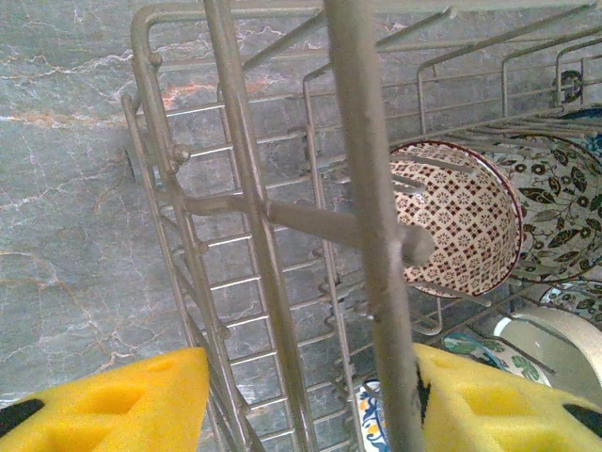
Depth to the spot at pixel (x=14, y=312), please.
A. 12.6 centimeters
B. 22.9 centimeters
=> B
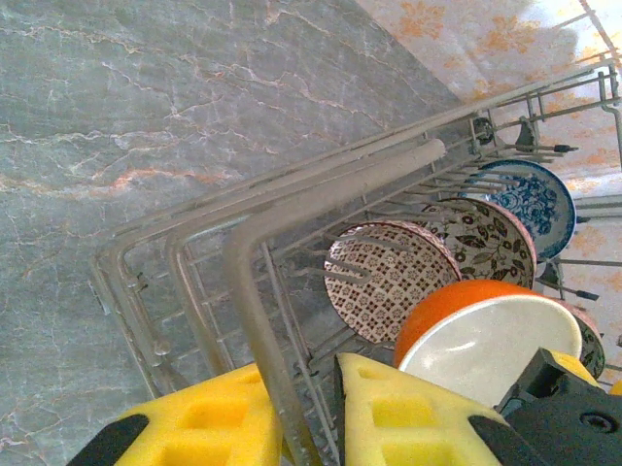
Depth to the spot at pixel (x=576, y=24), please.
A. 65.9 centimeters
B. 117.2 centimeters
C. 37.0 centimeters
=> C
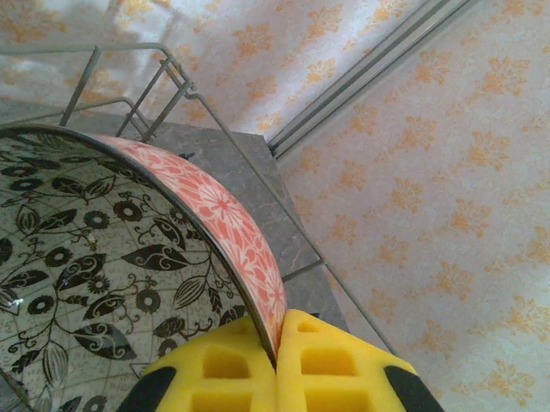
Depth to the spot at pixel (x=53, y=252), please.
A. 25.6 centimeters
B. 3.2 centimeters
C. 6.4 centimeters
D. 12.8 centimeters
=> D
